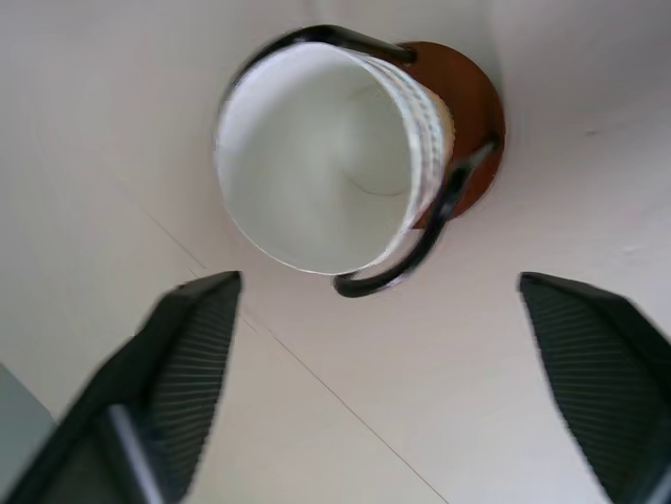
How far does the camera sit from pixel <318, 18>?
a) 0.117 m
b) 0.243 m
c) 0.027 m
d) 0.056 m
b
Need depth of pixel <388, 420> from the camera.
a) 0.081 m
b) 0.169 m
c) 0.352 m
c
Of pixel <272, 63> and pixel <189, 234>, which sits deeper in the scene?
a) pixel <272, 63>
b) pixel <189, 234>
b
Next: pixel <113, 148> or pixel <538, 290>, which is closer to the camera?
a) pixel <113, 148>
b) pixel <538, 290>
b
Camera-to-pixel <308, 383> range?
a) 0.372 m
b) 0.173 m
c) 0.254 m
a
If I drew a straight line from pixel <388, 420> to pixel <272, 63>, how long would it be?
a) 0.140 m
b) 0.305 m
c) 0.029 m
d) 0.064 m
b
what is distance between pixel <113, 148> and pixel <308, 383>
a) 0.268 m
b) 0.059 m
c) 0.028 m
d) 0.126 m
a
